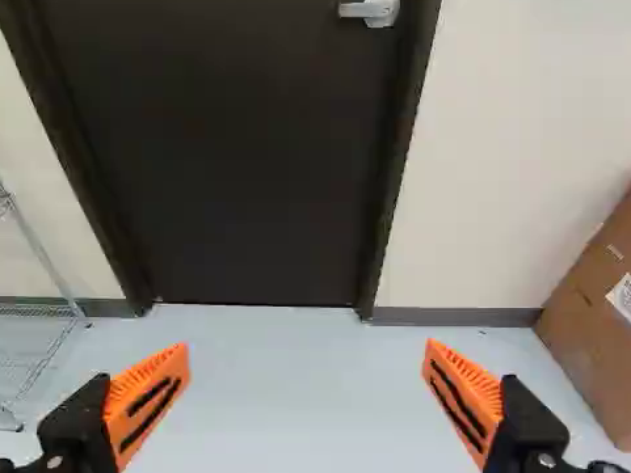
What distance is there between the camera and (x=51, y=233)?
1.127 meters

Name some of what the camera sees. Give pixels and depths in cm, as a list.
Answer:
- silver lever handle (373, 7): 80.3 cm
- baseboard (461, 319): 134.2 cm
- dark door (222, 134): 101.8 cm

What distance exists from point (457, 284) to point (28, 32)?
1.537m

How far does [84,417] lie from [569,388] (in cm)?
150.5

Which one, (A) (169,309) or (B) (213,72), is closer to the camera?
(B) (213,72)

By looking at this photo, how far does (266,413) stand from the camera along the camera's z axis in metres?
1.011

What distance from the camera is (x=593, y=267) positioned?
1.103 meters

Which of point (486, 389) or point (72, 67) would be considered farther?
point (72, 67)

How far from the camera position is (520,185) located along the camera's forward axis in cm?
106.8

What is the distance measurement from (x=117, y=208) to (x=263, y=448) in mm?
982

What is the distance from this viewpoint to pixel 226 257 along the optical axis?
1.285 metres

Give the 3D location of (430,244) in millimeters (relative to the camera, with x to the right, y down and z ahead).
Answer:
(423, 35, 1187)

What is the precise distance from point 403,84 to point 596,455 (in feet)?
4.123

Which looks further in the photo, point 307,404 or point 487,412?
point 307,404

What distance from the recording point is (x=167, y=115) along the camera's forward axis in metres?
0.984

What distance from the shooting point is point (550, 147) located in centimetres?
101.7

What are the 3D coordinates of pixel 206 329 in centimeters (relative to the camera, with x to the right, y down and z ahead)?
(-47.4, 40.5, 129.6)

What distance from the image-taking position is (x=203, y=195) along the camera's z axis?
1.132 metres
